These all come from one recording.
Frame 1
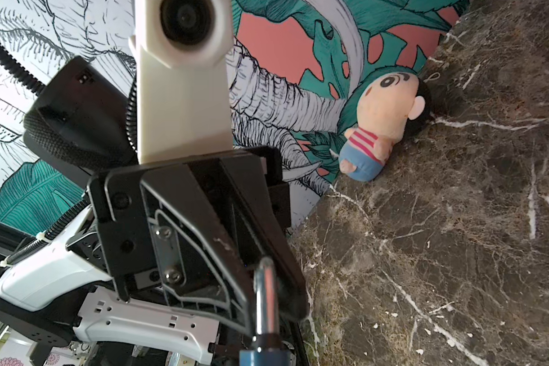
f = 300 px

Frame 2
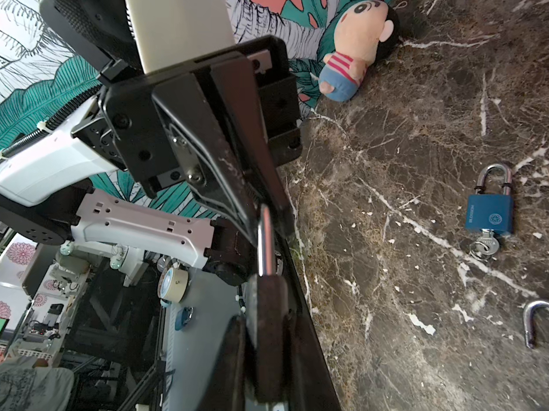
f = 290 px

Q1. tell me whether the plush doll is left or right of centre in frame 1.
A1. right

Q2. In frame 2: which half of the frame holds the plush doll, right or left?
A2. right

